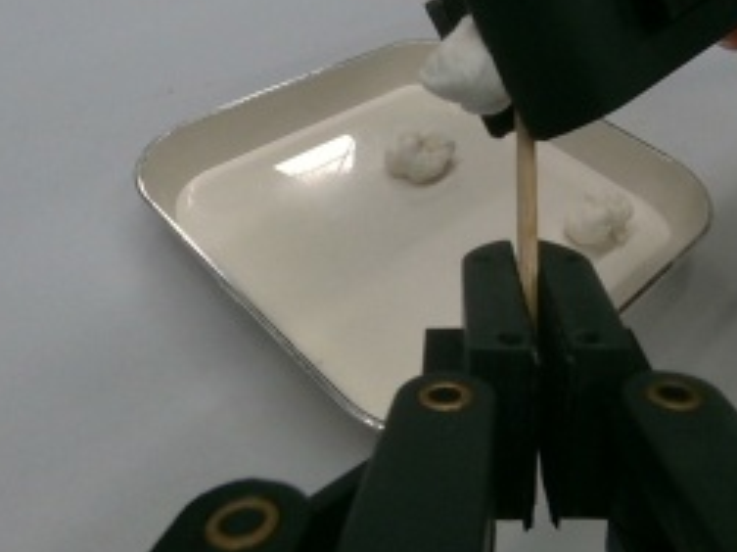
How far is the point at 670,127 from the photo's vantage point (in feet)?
0.866

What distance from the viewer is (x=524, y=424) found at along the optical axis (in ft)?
0.253

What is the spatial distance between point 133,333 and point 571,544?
0.424 ft

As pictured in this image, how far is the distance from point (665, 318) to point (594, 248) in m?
0.033

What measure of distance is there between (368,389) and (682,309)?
104 mm

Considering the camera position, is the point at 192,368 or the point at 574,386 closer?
the point at 574,386

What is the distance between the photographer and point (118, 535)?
150mm

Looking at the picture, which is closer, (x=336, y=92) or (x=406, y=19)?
(x=336, y=92)

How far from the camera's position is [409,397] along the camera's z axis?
71 millimetres

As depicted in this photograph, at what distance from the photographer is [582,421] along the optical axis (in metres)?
0.074

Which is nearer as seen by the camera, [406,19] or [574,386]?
[574,386]

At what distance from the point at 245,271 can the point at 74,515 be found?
7.9cm

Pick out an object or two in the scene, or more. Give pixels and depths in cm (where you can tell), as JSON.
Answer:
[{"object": "thin wooden skewer", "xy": [527, 183]}, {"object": "tray", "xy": [271, 127], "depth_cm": 24.4}]

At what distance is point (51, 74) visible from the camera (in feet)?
0.921

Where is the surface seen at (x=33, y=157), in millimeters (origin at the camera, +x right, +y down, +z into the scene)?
(-118, -43, 242)

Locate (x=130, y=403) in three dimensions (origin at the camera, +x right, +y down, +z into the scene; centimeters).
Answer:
(-6.0, 3.3, 17.3)

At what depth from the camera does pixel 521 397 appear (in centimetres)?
7.7

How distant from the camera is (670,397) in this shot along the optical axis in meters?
0.067
